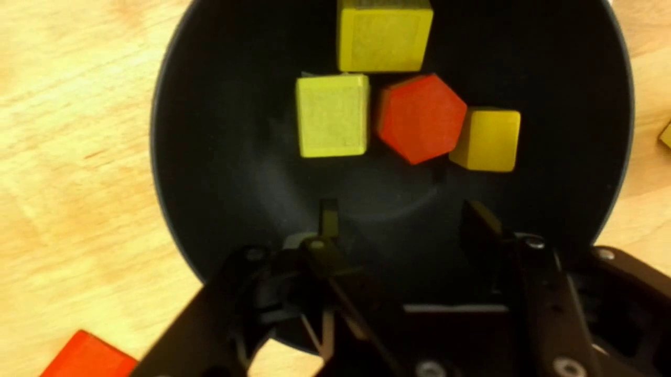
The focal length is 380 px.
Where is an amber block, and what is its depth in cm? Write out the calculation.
Pixel: (493, 141)
Endpoints: (481, 171), (488, 109)
Size in the image = sqrt((488 - 481)^2 + (171 - 109)^2) = 62 px
Real size ≈ 2.8 cm
Depth = focal length * real size / size in the image = 380 * 2.8 / 62 = 17.2 cm
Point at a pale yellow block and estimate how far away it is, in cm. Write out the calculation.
Pixel: (333, 118)
Endpoints: (331, 75), (336, 156)
Size in the image = sqrt((336 - 331)^2 + (156 - 75)^2) = 81 px
Real size ≈ 3.5 cm
Depth = focal length * real size / size in the image = 380 * 3.5 / 81 = 16.4 cm
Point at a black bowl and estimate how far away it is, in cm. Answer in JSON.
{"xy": [209, 131], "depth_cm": 16.5}
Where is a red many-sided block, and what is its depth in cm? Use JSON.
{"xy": [422, 120], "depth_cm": 16.9}
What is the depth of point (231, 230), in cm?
17.9
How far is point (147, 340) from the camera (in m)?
0.23
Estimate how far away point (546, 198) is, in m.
0.17
